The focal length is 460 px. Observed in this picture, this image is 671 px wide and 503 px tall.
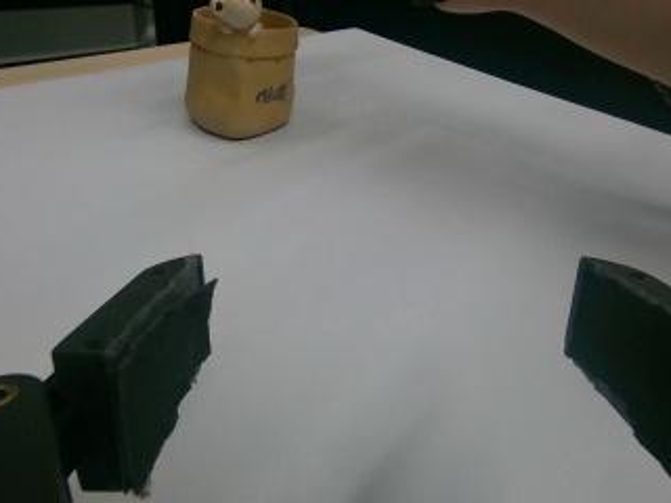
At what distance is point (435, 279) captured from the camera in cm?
25.2

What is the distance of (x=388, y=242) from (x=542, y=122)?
0.988ft

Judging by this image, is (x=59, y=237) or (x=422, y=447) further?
(x=59, y=237)

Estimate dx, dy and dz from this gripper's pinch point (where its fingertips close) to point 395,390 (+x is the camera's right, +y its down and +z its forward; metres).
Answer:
(0.013, 0.052, 0.079)

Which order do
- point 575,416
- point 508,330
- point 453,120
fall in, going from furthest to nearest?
point 453,120 → point 508,330 → point 575,416

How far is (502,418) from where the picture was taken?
189 millimetres

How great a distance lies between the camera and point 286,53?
331 millimetres

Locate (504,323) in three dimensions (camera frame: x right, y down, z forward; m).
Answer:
(0.088, 0.037, 0.233)

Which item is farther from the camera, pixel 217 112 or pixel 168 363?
pixel 217 112

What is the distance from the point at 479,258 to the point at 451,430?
121 mm

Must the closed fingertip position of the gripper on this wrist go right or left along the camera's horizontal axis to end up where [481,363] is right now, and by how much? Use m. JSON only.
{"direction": "right", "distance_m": 0.055}

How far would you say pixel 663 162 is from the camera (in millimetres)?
439

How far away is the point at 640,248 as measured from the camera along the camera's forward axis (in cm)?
31.1

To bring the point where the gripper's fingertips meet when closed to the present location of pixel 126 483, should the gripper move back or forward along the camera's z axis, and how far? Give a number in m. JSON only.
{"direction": "back", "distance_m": 0.047}

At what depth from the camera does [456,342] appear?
0.22m

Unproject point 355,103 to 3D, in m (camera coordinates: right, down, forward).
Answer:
(0.019, -0.141, 0.435)

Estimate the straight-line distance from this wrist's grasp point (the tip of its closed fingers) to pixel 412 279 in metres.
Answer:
0.14

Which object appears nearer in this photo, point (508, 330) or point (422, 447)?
point (422, 447)

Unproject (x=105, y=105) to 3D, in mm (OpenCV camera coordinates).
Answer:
(-179, -114, 359)

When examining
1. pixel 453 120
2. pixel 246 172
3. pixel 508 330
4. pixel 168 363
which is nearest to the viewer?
pixel 168 363

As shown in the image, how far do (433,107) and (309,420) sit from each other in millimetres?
368

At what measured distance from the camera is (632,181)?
39.4 centimetres

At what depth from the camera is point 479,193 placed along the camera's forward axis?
0.34 metres

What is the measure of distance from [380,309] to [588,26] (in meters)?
0.22

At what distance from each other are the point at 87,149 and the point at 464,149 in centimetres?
29.0

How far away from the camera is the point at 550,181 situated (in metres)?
0.37
